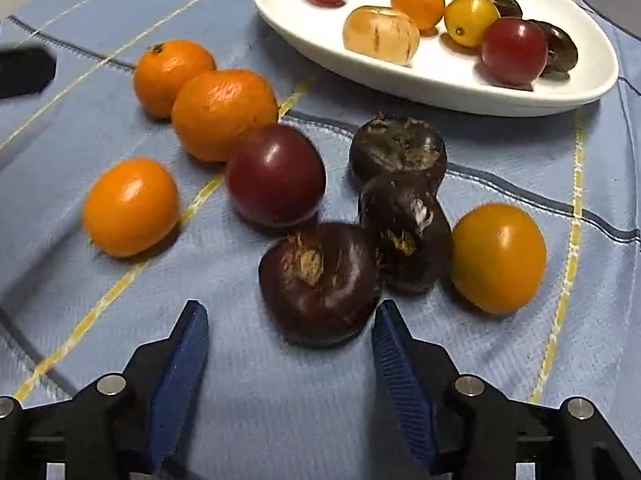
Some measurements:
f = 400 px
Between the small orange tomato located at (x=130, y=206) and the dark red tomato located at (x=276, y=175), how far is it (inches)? Straight line: 2.1 in.
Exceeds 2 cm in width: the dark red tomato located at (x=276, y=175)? yes
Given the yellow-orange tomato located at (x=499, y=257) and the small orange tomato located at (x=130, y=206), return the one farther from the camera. It's the small orange tomato.
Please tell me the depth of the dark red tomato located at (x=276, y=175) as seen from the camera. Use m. Its depth is about 0.136 m.
